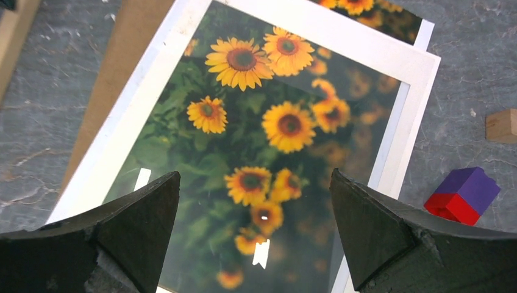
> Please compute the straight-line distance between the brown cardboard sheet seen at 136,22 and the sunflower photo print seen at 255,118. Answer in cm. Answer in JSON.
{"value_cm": 17.5}
